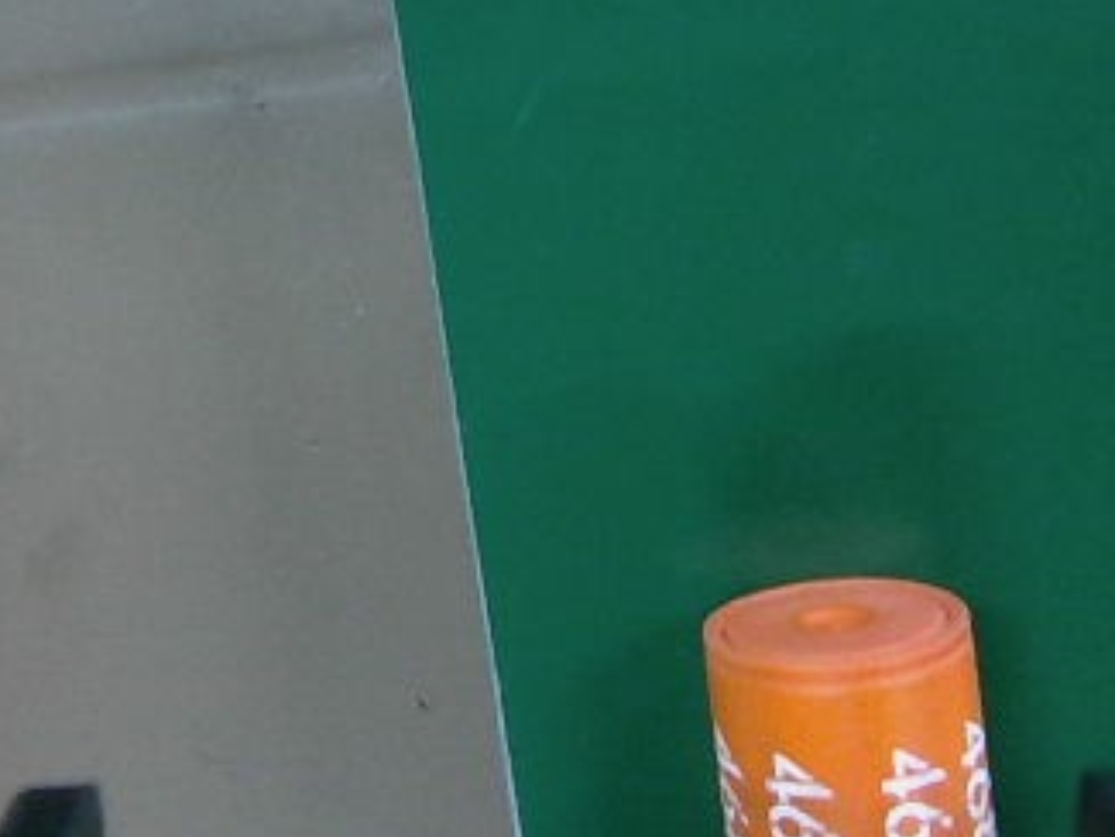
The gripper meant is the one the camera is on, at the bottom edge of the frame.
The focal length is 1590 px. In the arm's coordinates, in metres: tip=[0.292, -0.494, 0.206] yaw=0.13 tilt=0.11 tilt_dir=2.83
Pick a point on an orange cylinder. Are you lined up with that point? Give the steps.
Orange cylinder: at (862, 811)
Spot straight below the gripper: (602, 518)
Gap right in the image ≈ 0.039 m
Gap up in the image ≈ -0.029 m
Image right, in the arm's axes = (cos(yaw), sin(yaw)) = (cos(0.13), sin(0.13)) = (0.992, 0.130)
Image up, in the arm's axes = (-sin(yaw), cos(yaw)) = (-0.130, 0.992)
Move = gap right * image right + gap up * image up = 0.039 * (0.992, 0.130) + (-0.029) * (-0.130, 0.992) = (0.042, -0.024) m
Goal = tip + move = (0.292, -0.494) + (0.042, -0.024) = (0.334, -0.518) m
Distance to move = sqrt(0.042^2 + (-0.024)^2) = 0.048 m
Lined up (within 0.02 m)? 0.048 >= 0.02, so no
